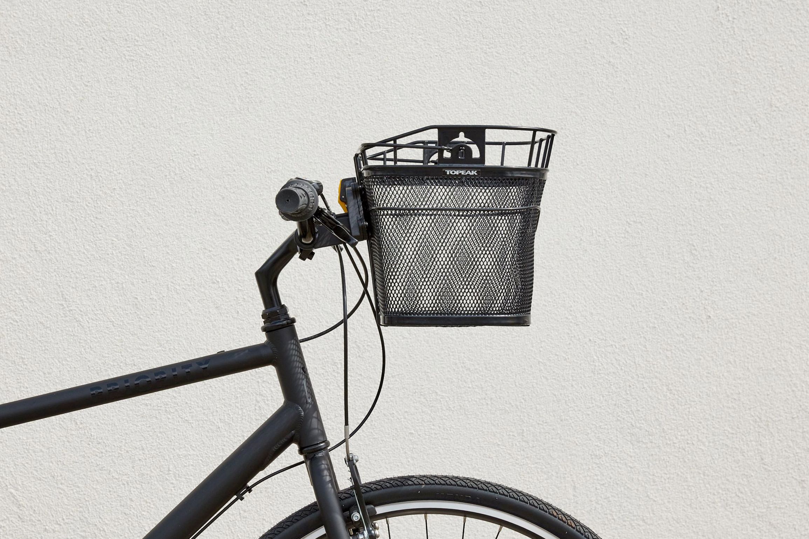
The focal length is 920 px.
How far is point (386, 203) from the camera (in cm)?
115.0
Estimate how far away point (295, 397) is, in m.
1.281
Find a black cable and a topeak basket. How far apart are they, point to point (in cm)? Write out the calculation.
Black cable: pixel (344, 351), depth ≈ 130.5 cm
Topeak basket: pixel (454, 222), depth ≈ 114.6 cm
Difference across the image ≈ 22.9 cm
Depth difference = 130.5 − 114.6 = 15.9 cm
Total distance = √(difference across the image² + depth difference²) = √(22.9² + 15.9²) = 27.9 cm
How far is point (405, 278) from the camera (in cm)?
117.0
